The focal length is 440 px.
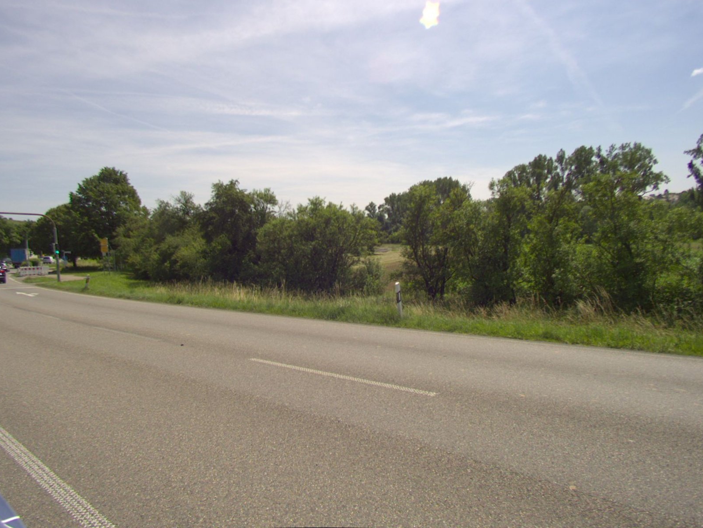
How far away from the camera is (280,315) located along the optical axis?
1287 cm

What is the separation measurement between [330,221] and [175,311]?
10.4m

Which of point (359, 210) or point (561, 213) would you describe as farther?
point (359, 210)

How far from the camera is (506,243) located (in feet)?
57.6

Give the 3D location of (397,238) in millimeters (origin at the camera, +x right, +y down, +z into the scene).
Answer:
(2077, -1122, 20260)

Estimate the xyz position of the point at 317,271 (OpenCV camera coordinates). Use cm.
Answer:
(-183, 41, 2345)

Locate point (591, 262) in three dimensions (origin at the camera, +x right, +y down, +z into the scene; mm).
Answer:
(7497, -45, 14280)

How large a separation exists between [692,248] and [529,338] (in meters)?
8.82

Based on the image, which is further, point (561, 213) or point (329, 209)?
point (329, 209)

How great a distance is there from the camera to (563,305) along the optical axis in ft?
51.5

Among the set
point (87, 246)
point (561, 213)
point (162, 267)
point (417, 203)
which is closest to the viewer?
point (561, 213)

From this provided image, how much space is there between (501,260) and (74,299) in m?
19.3

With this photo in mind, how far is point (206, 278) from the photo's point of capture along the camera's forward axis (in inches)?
1307

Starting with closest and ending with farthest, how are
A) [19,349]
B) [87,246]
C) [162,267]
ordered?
[19,349] < [162,267] < [87,246]

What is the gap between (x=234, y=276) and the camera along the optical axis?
95.3 feet

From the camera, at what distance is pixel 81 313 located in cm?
1416

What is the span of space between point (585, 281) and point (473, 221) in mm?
5098

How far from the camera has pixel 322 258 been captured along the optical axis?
23130 millimetres

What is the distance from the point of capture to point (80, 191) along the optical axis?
60.4 m

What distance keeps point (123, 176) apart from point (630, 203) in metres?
66.4

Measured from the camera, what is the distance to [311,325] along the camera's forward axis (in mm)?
10608

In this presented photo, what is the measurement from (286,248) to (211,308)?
10413 mm
